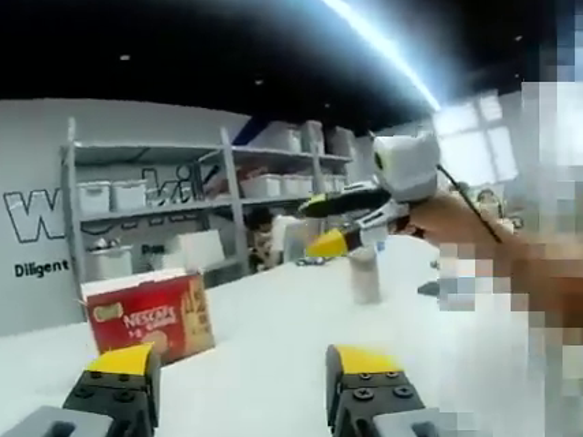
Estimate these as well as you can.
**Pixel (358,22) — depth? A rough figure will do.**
7 ft.

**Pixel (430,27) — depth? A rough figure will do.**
7 ft.

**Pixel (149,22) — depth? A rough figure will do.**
5 ft.

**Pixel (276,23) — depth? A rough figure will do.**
7 ft.

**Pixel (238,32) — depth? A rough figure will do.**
7 ft.

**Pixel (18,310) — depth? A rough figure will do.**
4 ft.

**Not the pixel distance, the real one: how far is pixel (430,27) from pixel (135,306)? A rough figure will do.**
10 ft.

